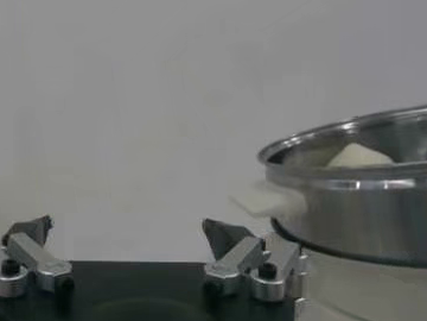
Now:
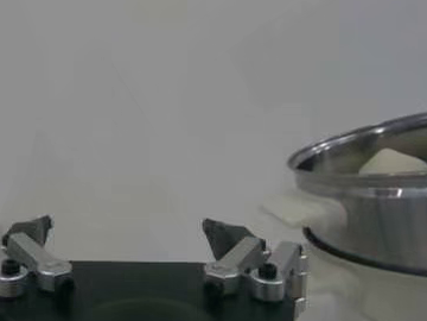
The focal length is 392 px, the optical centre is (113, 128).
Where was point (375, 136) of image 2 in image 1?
[343, 131]
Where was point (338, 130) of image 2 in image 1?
[310, 126]
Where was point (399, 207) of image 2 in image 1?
[356, 198]
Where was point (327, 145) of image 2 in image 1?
[298, 140]
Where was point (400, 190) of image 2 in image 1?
[358, 183]
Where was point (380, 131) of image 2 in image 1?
[347, 127]
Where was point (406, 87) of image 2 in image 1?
[380, 85]
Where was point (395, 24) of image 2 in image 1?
[372, 23]
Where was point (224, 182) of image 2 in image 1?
[203, 173]
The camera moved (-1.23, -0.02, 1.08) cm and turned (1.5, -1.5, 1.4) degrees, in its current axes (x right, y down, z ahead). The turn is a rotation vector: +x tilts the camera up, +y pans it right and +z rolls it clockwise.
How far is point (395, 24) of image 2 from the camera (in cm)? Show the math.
Match in image 1: (372, 23)
Lens distortion: too large to triangulate
Depth ≈ 62.9 cm
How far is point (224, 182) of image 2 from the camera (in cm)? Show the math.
Match in image 1: (203, 173)
Lens distortion: small
Without the rotation = (203, 173) rotated by (-1.5, 1.5, -1.4) degrees = (215, 181)
Parallax in x = 215 - 224 = -9 px, too small to triangulate
Depth ≈ 66.5 cm
